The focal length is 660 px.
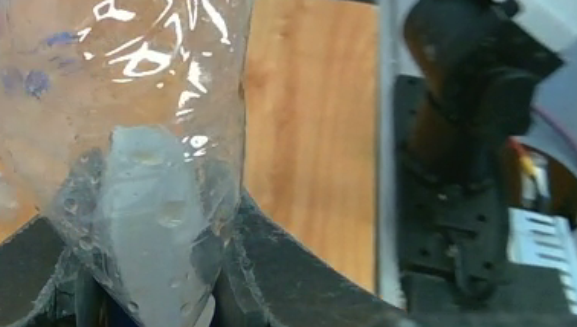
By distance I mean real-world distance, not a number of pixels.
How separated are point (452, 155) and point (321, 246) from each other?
11.1 centimetres

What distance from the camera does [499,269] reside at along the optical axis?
46.1 centimetres

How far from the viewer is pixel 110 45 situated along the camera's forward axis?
80 millimetres

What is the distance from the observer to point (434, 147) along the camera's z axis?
484mm

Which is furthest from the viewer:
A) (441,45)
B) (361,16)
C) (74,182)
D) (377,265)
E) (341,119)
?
(361,16)

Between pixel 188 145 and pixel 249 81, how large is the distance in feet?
1.59

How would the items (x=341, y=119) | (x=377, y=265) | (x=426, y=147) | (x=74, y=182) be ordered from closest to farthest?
(x=74, y=182) < (x=377, y=265) < (x=426, y=147) < (x=341, y=119)

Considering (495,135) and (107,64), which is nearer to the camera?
(107,64)

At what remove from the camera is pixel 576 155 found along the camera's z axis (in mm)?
556

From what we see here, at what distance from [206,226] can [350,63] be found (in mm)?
532

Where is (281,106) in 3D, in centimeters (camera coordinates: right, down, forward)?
(-0.7, -4.7, 54.8)

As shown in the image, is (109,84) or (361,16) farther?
(361,16)

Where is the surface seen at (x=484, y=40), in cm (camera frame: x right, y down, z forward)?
(11.1, -7.2, 40.4)

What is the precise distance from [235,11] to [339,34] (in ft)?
1.83

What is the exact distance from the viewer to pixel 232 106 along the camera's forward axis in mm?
89

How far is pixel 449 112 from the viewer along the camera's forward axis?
0.45m

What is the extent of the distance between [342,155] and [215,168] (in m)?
0.44

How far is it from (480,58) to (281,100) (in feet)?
0.61

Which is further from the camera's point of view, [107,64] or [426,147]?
[426,147]

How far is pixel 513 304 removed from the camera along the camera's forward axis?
447 millimetres

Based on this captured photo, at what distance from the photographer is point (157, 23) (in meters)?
0.08

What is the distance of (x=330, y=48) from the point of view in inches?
24.23

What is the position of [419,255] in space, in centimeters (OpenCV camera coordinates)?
(8.1, 5.8, 45.8)
